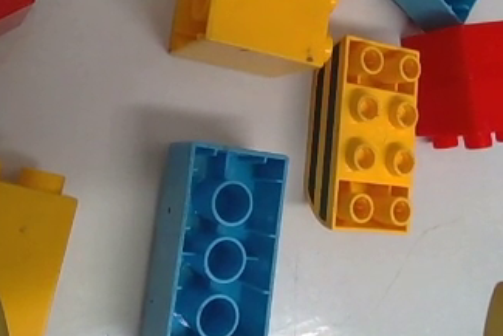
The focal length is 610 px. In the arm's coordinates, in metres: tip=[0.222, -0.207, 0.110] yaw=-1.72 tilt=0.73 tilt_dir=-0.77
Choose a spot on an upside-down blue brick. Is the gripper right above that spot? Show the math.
Upside-down blue brick: pixel (215, 257)
Going straight down, the gripper lands at: (93, 246)
Error right in the image ≈ 0.032 m
Error up in the image ≈ -0.003 m
Image right, in the arm's axes = (cos(yaw), sin(yaw)) = (cos(-1.72), sin(-1.72)) = (-0.149, -0.989)
Image up, in the arm's axes = (-sin(yaw), cos(yaw)) = (0.989, -0.149)
Move = error right × image right + error up × image up = 0.032 × (-0.149, -0.989) + (-0.003) × (0.989, -0.149) = (-0.008, -0.031) m
Target = tip + move = (0.222, -0.207) + (-0.008, -0.031) = (0.214, -0.238) m
Distance to move = √((-0.008)² + (-0.031)²) = 0.032 m
Lined up (within 0.02 m)? 0.032 ≥ 0.02, so no
